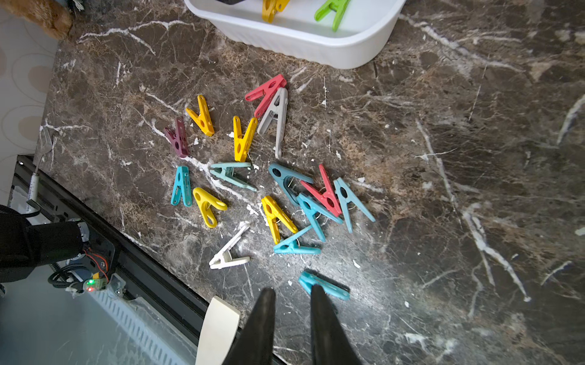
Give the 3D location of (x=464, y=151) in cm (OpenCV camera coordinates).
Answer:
(16.3, -2.6, 19.2)

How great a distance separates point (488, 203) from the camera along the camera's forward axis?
18.5cm

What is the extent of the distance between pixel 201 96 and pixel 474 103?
0.32 metres

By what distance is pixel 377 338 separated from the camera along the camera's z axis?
0.703 feet

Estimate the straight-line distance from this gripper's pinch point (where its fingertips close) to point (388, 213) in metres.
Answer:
0.16

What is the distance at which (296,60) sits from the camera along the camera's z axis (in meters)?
0.25

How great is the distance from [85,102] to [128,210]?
0.760ft

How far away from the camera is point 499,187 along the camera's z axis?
183mm

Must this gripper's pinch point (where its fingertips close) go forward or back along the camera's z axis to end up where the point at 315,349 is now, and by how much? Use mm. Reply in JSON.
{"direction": "back", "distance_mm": 30}

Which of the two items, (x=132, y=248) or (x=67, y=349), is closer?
(x=132, y=248)

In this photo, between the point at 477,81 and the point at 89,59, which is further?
the point at 89,59

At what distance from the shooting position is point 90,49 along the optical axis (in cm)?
39.7

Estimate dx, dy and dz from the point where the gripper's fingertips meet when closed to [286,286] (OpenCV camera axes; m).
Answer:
(-0.007, 0.069, 0.155)

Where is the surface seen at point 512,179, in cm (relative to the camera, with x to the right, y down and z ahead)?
(19.5, -0.1, 18.0)

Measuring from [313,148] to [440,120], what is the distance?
0.13 metres

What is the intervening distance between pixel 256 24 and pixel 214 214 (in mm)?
220

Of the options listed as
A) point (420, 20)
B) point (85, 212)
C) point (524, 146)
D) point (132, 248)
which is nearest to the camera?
point (524, 146)

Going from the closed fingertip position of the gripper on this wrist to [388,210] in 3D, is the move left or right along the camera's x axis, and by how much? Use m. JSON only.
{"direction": "right", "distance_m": 0.100}

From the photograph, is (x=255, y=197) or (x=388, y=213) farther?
(x=255, y=197)

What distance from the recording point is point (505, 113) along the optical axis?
18.3cm

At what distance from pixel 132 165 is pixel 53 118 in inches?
10.75

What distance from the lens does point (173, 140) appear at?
303mm

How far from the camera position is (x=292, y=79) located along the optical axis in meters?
0.25

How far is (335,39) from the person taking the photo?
0.554 feet

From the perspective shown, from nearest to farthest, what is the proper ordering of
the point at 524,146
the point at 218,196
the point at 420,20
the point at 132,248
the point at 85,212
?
the point at 524,146, the point at 420,20, the point at 218,196, the point at 132,248, the point at 85,212

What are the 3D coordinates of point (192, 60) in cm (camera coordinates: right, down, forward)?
(-14.9, -17.1, 30.8)

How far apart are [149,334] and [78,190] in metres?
0.30
